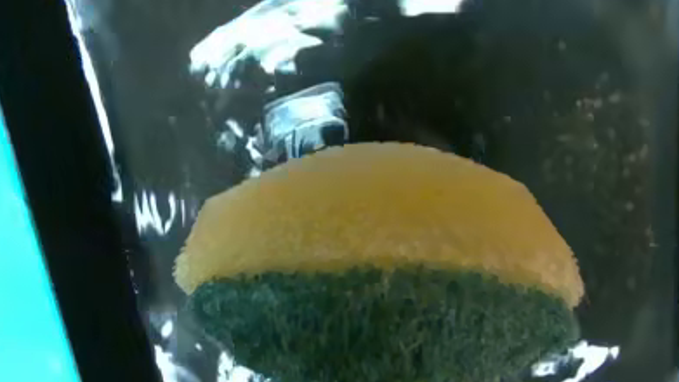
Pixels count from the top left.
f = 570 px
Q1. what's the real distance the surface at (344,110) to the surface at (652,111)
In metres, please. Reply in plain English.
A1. Estimated: 0.09 m.

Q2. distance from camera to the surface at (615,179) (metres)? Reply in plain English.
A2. 0.16 m from the camera.

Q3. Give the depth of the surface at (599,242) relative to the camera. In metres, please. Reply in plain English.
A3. Roughly 0.17 m.

